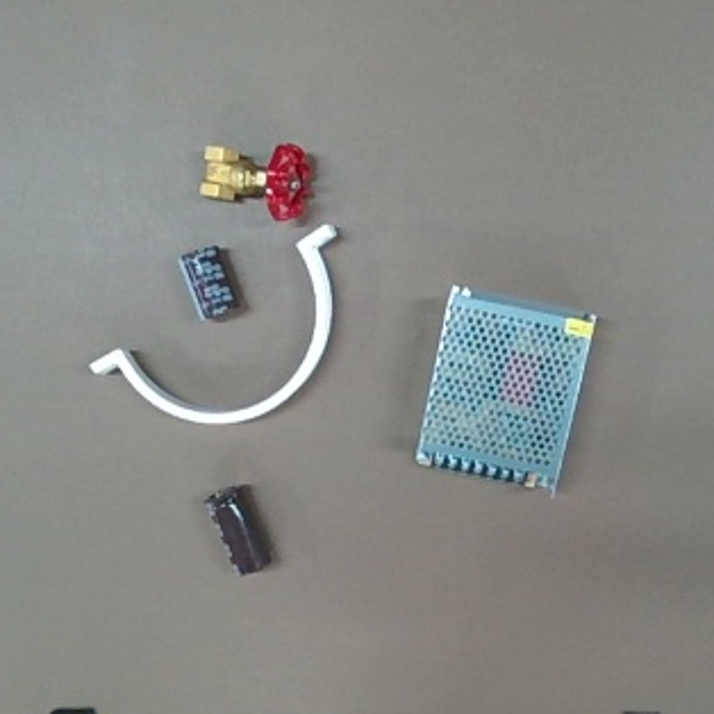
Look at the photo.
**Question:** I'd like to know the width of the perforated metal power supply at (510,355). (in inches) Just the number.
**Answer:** 4

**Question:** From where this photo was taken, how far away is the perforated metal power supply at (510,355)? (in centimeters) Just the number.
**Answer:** 60

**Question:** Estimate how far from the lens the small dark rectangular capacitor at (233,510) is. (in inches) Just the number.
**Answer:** 25

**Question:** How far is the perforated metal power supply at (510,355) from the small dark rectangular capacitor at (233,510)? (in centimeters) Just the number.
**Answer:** 23

